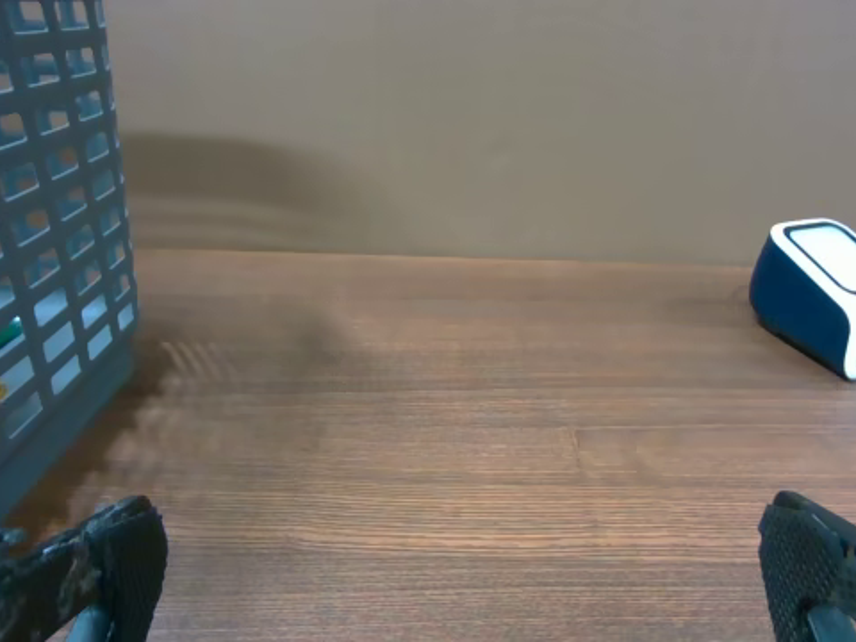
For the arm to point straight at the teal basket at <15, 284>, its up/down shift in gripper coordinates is 2.9cm down.
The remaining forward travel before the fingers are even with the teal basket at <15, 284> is 17.5cm.
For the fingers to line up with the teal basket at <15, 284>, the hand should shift 20.9cm left.
